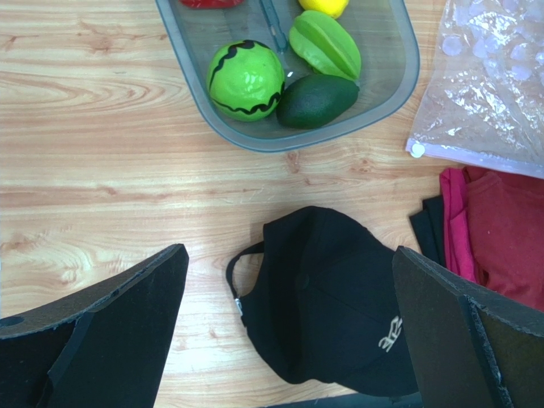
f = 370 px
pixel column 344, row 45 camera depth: 42.7cm
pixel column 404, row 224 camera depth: 45.8cm
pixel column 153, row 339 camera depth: 11.5cm
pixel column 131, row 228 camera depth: 42.0cm
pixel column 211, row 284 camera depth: 42.5cm
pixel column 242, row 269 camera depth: 42.8cm
